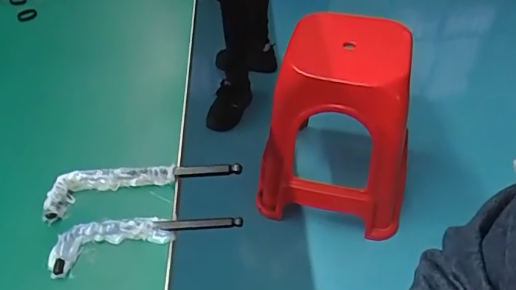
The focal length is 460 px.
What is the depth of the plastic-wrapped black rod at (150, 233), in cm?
39.6
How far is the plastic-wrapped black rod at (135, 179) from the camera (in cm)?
43.9
